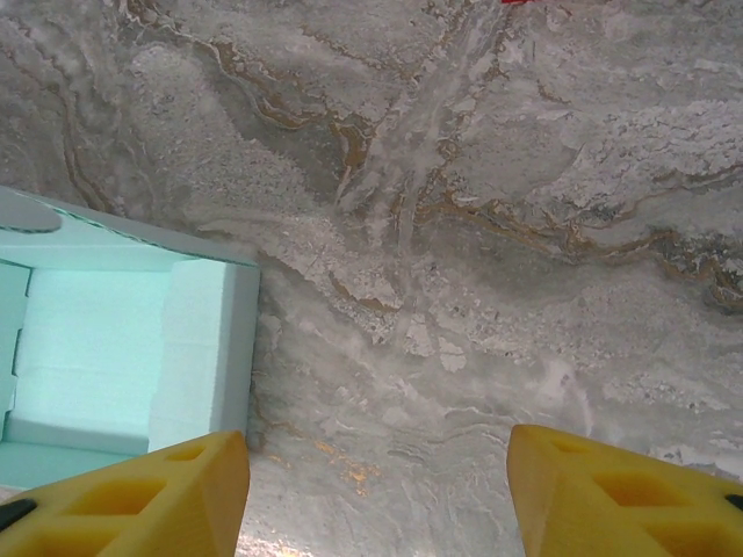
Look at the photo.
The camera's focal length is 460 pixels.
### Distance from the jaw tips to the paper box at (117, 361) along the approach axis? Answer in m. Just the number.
0.132

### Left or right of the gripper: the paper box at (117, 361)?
left

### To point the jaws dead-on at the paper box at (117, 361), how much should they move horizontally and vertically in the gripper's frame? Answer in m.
left: 0.139, down: 0.072

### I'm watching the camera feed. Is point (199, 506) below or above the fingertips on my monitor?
below

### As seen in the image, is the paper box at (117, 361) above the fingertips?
yes

